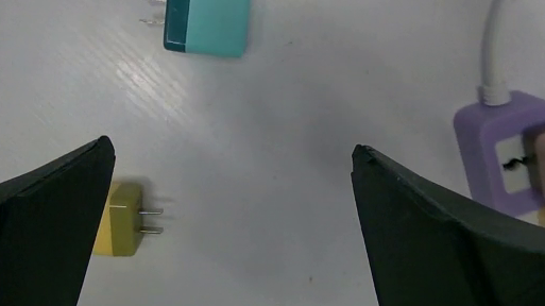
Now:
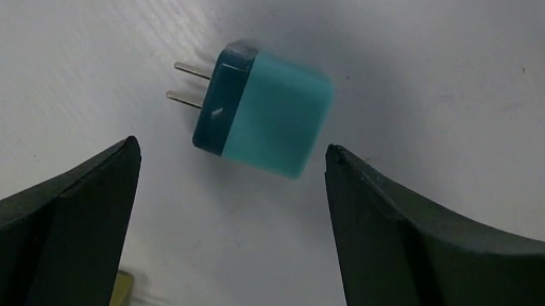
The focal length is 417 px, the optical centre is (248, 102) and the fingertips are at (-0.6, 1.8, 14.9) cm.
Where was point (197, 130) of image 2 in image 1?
[164, 38]
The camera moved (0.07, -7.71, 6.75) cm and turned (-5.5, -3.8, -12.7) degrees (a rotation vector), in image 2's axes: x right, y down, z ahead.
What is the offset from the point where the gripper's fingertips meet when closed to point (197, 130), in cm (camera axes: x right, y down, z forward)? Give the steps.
In image 1: (164, 38)
Lens distortion: small
Corrected for the turn = (164, 38) rotated by (5.5, 3.8, 12.7) degrees = (211, -17)
Shift in y = -17 - 130 = -147 px
Pixels from centre = -17 - 102 = -119 px
Depth = (focal length * move down - pixels from centre * move ahead) / shift = (417 * (-7.71) - (-119) * 6.75) / (-147) = (-3215.07 - (-803.25)) / (-147) = -2411.82 / (-147) = 16.4 cm
Right of the camera = (x - centre x) * depth / focal length = (197 - 248) * 16.4 / 417 = -2.0 cm
Down from the camera = (y - centre y) * depth / focal length = (130 - 102) * 16.4 / 417 = 1.1 cm
Offset = (right, down, depth) - fingertips = (-2.0, 1.1, 16.4) - (-0.6, 1.8, 14.9) = (-1.4, -0.7, 1.5) cm
Between the fingers? no
